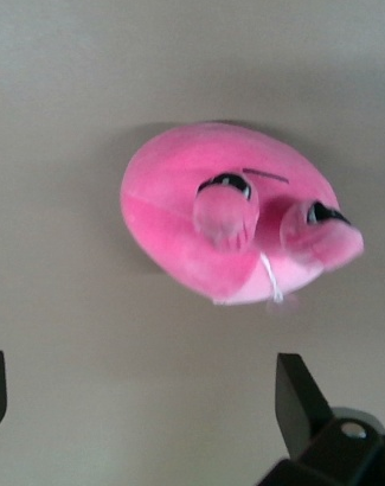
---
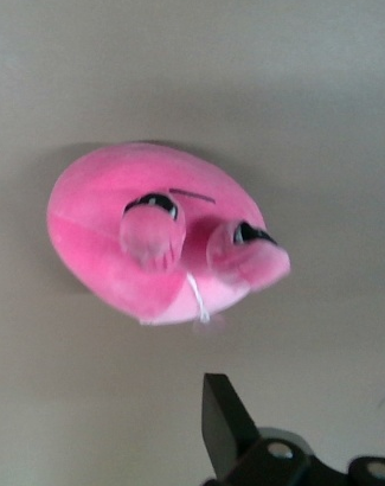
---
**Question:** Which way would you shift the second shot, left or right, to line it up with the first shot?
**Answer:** right

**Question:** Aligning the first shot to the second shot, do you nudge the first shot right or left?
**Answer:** left

